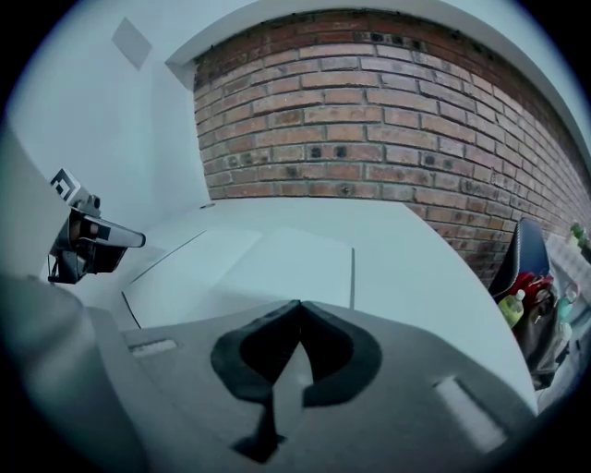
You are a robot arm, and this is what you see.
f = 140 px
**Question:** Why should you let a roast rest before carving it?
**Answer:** Resting helps the meat hold on to its juices when you cut it.

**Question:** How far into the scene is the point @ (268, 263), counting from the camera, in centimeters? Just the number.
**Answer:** 18.3

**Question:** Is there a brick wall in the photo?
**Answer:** Yes, there is a brick wall behind the table.

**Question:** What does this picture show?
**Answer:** It shows a fisheye view from a gripper with dark fingers, looking over a white table towards a brick wall.

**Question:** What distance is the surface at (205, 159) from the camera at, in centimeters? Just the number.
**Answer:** 51.4

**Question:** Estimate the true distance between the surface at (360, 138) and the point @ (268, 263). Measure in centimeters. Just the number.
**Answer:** 43.7

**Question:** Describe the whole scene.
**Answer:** A gripper with dark, curved fingers is in the foreground, in front of a white table with some thin dark lines on it. A reddish-brown brick wall stands behind the table, and a black device with a black-and-white marker is on the left. On the right there is a dark chair back near a cluttered group of items, including bottles.

